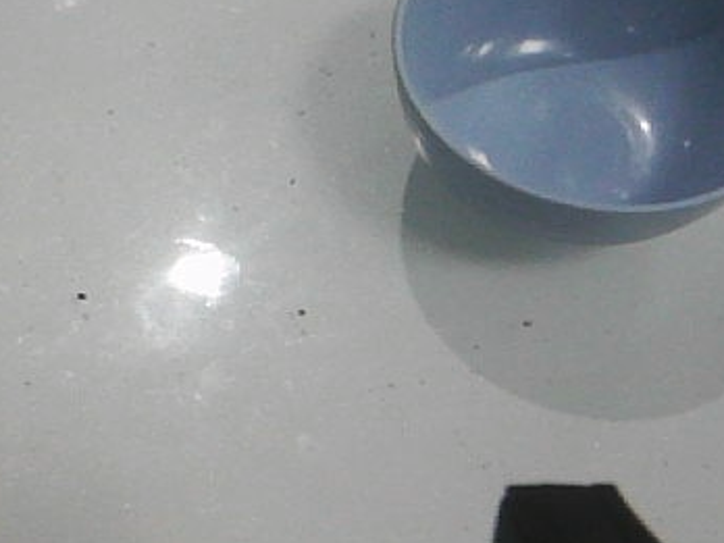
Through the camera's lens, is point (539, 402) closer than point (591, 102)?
Yes

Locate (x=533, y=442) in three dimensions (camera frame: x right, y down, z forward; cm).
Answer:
(5.5, 5.6, 33.9)

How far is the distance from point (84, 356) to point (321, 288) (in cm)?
8.6

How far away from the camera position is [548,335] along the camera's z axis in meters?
0.360

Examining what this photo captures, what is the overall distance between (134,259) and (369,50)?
0.135 meters

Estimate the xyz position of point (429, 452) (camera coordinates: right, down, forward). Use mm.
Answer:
(22, 59, 334)

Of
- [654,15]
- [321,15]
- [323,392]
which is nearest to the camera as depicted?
[323,392]

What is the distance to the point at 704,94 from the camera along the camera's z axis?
15.50 inches

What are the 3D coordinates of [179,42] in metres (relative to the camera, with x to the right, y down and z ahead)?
(-0.075, -0.094, 0.419)

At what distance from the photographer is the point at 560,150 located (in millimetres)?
402

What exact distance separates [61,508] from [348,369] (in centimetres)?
10.5

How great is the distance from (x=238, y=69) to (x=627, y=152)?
0.155 metres

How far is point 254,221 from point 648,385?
0.147 m

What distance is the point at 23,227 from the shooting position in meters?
0.366

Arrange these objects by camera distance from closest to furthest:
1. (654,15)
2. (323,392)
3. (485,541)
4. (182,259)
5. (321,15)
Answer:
(485,541)
(323,392)
(182,259)
(654,15)
(321,15)

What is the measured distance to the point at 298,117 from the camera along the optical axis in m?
0.403

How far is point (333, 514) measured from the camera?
0.320m

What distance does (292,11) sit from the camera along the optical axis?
43.2 centimetres

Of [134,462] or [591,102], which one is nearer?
[134,462]

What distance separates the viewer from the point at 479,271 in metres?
0.372

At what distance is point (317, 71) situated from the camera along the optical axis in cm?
41.6

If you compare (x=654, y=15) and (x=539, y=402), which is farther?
(x=654, y=15)
